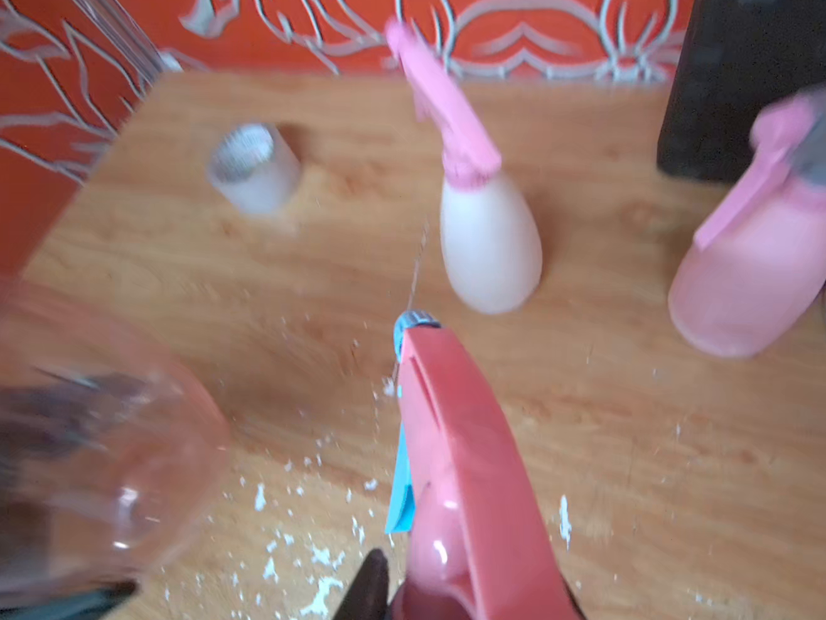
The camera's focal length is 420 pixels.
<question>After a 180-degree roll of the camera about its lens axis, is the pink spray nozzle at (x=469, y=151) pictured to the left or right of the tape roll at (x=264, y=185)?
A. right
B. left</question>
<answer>B</answer>
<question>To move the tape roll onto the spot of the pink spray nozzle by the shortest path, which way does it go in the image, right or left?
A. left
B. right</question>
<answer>B</answer>
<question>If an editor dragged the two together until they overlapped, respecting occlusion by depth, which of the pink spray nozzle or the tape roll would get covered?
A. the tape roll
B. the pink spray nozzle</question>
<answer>A</answer>
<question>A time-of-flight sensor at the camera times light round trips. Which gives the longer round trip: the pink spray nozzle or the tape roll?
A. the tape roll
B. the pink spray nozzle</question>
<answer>A</answer>
